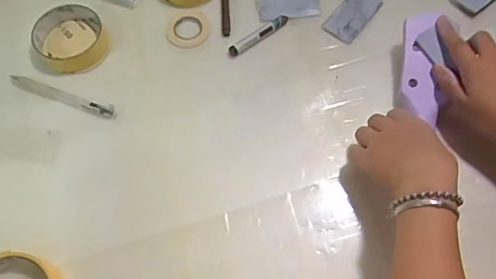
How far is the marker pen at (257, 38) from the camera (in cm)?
58.6
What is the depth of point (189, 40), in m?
0.592
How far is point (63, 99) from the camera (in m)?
0.553
